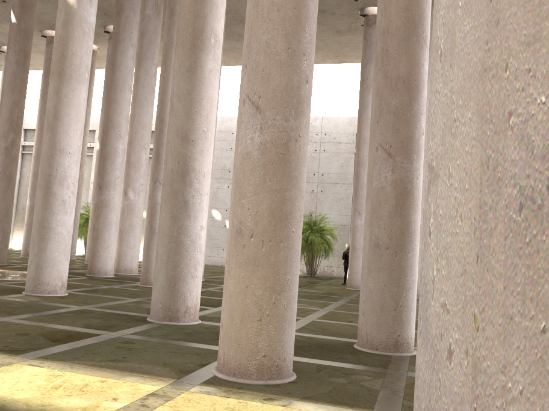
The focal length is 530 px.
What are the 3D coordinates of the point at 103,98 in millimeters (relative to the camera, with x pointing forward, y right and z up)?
(23489, -7554, 4741)

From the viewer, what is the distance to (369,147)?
7.85 metres

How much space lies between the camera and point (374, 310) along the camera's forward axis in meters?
7.41

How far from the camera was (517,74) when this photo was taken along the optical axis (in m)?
1.10

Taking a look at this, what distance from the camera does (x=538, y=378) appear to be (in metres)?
1.01

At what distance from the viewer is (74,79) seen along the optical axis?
36.9 feet

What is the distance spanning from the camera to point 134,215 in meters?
18.4

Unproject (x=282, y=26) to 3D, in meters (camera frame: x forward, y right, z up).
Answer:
(5.54, 0.08, 1.87)

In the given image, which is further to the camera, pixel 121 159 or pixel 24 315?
pixel 121 159

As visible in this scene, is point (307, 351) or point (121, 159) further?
point (121, 159)

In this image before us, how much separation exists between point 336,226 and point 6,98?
15.8 m

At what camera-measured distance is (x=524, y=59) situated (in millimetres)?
1091

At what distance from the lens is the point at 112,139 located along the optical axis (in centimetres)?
1683

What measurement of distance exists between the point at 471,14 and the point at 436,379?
33.0 inches

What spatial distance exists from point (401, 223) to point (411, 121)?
147 cm

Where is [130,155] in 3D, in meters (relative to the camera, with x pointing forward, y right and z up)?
(18.58, -5.02, 1.75)

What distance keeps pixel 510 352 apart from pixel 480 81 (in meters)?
0.57

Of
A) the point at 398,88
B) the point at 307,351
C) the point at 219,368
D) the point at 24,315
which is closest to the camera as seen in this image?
the point at 219,368

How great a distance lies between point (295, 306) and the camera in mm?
5585

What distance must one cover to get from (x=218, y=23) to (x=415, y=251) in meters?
5.00

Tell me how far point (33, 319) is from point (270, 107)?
5.11 meters

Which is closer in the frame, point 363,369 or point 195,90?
point 363,369

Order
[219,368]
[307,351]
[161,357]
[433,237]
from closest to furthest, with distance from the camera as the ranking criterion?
[433,237] < [219,368] < [161,357] < [307,351]
